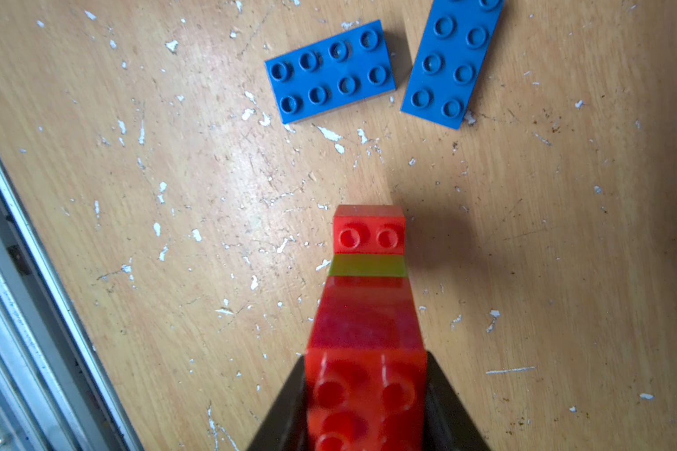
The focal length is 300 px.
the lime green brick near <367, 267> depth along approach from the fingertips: 3.1 centimetres
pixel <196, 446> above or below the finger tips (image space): below
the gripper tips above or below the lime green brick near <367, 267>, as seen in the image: below
